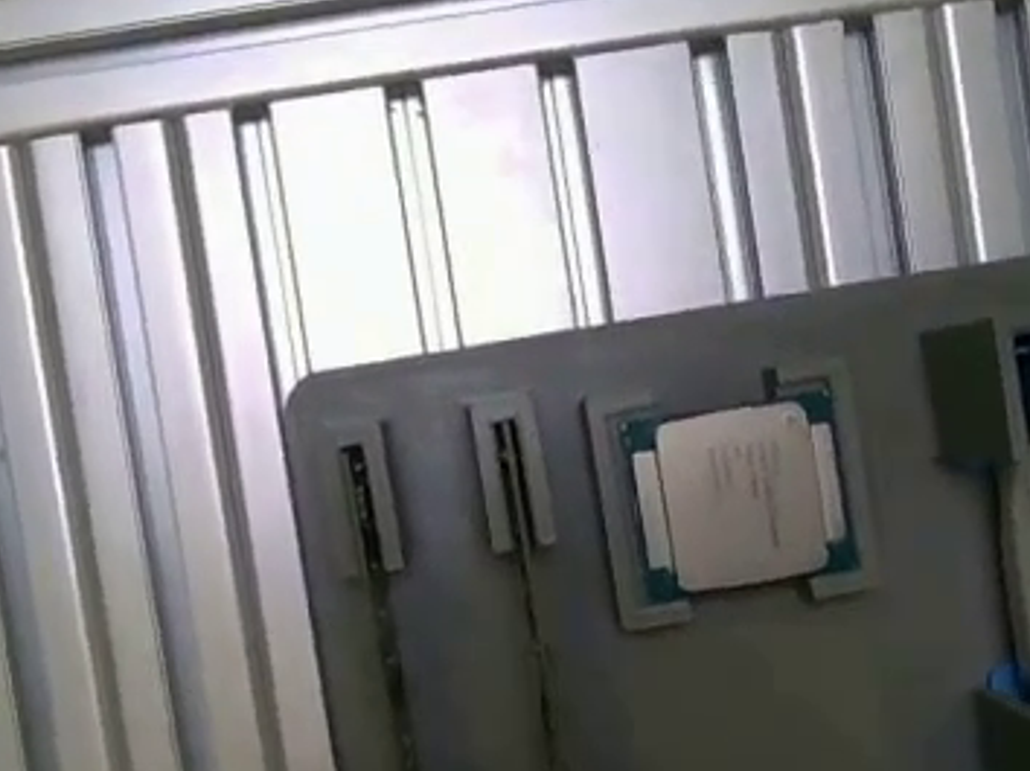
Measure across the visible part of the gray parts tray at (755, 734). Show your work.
Real span ≈ 17.5 cm
Opposite edges: (323, 682), (999, 577)
Span in pixels = √((999 - 323)² + (682 - 577)²) = 684 px
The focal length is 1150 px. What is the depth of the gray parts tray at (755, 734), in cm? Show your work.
Distance = focal length × real span / span in pixels = 1150 × 17.5 / 684 = 29.4 cm
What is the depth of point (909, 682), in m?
0.292
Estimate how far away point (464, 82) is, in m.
0.295
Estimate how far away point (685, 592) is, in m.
0.280
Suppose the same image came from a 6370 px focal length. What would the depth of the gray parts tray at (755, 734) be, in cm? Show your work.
Distance = focal length × real span / span in pixels = 6370 × 17.5 / 684 = 163.0 cm
